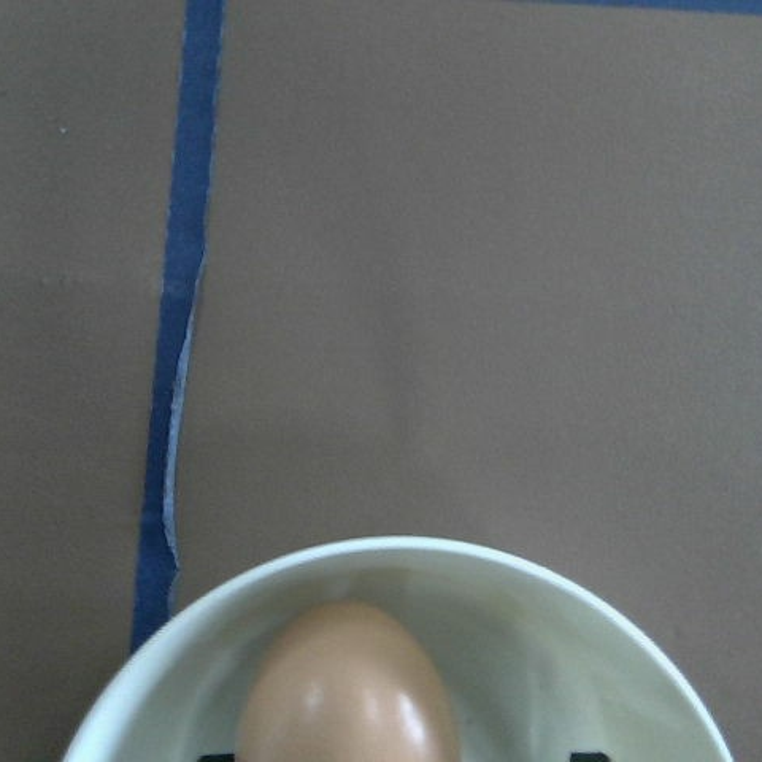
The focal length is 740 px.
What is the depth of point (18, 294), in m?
0.181
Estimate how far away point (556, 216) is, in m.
0.182
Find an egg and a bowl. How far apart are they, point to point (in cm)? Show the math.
Egg: pixel (345, 681), depth ≈ 13.7 cm
Bowl: pixel (554, 635), depth ≈ 15.3 cm
Gap in the image plane ≈ 4.3 cm
Depth gap = 15.3 - 13.7 = 1.6 cm
Total distance = √(gap in the image plane² + depth gap²) = √(4.3² + 1.6²) = 4.6 cm
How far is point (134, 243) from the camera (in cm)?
18.2
